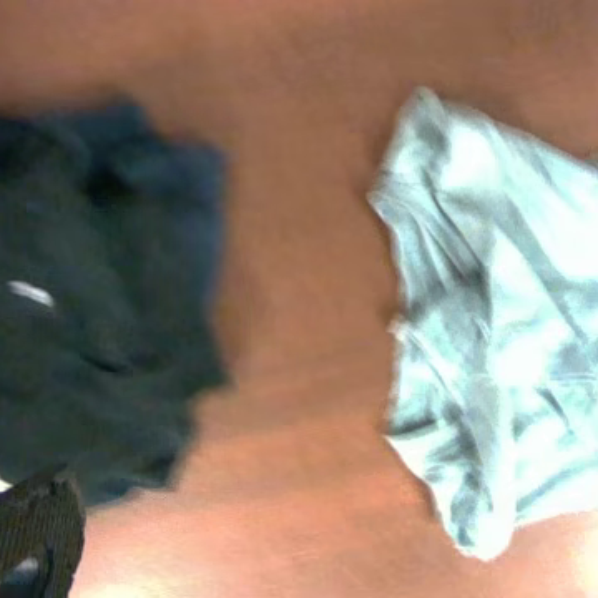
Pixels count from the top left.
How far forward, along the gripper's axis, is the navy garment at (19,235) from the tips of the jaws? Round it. about 20 cm
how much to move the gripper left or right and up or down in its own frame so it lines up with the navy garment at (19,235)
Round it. 17 cm to the left, then 2 cm down
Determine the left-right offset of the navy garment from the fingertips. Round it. 17 cm to the left
